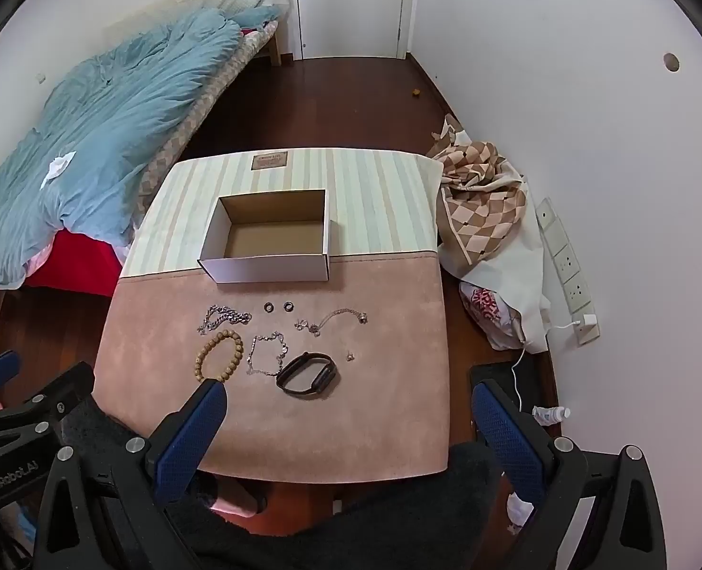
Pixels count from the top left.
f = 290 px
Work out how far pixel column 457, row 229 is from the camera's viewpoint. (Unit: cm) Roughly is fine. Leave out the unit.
82

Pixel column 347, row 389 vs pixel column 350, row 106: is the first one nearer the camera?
Yes.

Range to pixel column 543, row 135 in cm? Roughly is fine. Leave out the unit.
68

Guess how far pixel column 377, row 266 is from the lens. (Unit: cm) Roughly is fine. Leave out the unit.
44

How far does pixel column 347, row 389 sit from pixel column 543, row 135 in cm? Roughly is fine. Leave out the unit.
91

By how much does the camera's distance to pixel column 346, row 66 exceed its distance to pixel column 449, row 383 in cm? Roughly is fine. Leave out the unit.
145

